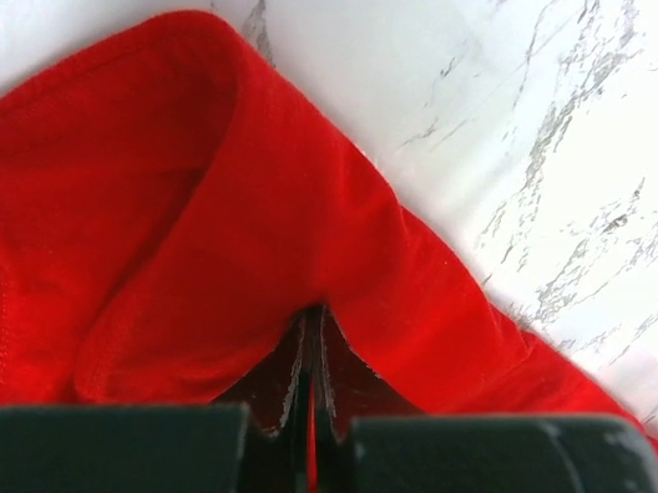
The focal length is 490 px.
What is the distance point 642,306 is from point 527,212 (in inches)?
5.21

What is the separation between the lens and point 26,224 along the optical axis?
0.095 m

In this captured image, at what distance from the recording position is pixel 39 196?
0.304 feet

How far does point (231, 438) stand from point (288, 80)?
0.086 metres

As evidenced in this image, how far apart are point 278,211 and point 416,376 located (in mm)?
105

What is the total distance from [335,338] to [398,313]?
4.6cm

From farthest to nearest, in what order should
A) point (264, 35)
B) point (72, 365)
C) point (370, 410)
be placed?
point (72, 365) > point (264, 35) > point (370, 410)

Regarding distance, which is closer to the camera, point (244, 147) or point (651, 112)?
point (244, 147)

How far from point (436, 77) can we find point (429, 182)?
0.030 meters

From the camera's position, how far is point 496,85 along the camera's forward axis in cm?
12.5

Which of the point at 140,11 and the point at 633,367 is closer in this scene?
the point at 140,11

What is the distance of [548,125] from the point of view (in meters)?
0.142

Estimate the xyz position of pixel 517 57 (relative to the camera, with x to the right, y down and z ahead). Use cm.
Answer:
(4.7, -4.7, 12.3)

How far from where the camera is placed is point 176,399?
137 mm

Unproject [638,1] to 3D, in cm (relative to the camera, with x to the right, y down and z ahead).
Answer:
(7.9, -6.2, 12.6)

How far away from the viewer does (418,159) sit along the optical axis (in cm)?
13.1

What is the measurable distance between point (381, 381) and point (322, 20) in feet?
0.235

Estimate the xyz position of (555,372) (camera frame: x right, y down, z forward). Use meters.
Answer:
(0.111, 0.062, 0.240)

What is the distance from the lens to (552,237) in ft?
0.584

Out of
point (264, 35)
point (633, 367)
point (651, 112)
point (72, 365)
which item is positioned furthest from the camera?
point (633, 367)

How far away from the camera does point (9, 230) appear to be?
0.094 meters

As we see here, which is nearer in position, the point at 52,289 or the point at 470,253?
the point at 52,289

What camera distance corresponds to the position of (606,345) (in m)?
0.262
